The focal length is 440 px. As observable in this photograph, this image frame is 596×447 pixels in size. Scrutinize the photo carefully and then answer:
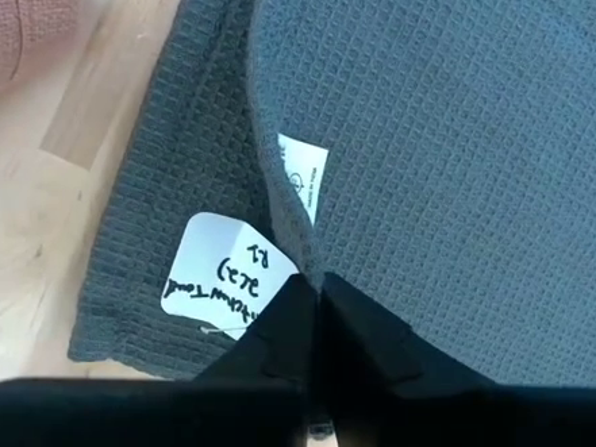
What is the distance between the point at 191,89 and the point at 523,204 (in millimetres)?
127

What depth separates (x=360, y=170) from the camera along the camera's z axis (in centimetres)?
14.6

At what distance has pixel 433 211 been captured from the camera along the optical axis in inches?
6.20

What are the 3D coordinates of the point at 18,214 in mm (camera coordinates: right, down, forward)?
(-79, -3, 117)

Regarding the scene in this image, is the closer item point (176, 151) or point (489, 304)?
point (176, 151)

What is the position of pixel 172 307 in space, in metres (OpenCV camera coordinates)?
(-0.039, 0.026, 0.132)

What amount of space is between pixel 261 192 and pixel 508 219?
0.096 meters

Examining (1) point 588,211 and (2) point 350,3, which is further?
(1) point 588,211

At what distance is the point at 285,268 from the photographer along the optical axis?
13.9 cm

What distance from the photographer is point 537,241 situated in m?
0.175

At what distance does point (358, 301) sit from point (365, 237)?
64 millimetres

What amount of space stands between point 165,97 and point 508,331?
0.509 ft

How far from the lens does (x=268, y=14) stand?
0.124 meters

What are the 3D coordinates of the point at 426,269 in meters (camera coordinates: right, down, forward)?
(0.046, 0.016, 0.161)

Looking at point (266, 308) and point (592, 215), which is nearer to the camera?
point (266, 308)

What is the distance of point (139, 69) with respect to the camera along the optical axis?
0.118m

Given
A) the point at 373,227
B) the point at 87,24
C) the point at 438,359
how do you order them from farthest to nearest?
the point at 373,227
the point at 87,24
the point at 438,359

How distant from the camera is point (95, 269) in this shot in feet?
0.405

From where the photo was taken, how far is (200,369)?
138 millimetres

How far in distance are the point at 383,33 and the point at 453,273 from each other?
0.088m

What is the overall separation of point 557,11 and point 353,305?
0.136m

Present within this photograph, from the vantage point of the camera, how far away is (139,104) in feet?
0.396

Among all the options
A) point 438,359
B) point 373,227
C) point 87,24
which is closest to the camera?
point 438,359
